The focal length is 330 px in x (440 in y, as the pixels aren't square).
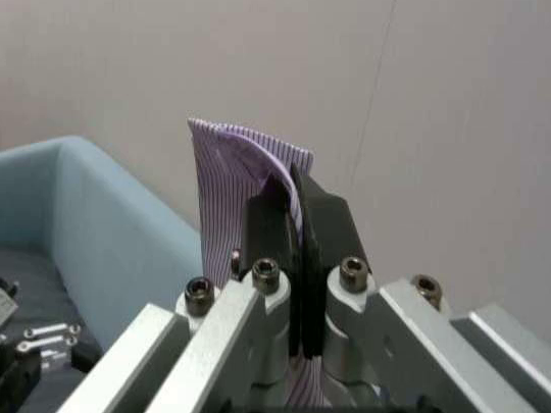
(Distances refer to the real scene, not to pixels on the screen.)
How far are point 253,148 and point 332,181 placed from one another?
59.9cm

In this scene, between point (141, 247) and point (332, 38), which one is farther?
point (141, 247)

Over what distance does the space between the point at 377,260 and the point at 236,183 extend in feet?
1.845

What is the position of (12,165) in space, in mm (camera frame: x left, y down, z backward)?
(1022, -118, -1220)

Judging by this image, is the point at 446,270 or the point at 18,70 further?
the point at 18,70

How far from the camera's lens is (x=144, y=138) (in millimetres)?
1157

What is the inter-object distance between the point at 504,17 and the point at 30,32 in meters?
2.430

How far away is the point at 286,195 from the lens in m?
0.118

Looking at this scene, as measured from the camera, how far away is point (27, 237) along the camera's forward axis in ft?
4.273

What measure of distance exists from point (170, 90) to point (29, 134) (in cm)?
152.6

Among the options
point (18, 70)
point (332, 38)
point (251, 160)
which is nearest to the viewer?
point (251, 160)

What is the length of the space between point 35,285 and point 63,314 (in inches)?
6.48

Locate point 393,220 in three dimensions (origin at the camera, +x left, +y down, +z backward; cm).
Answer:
(-21.5, 1.9, -62.7)

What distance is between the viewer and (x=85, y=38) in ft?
4.734

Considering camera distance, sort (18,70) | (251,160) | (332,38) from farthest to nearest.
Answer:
(18,70) → (332,38) → (251,160)

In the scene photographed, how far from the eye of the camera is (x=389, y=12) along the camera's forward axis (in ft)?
2.032

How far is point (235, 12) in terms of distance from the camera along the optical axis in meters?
0.868

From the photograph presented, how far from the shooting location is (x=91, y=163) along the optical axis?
120.2 cm

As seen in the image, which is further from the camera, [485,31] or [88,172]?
[88,172]

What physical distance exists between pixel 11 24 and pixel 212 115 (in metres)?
2.177

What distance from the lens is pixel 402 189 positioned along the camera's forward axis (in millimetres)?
615

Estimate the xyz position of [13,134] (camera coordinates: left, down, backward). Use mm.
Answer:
(1839, -380, -2202)

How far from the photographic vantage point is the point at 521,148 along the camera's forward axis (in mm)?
505
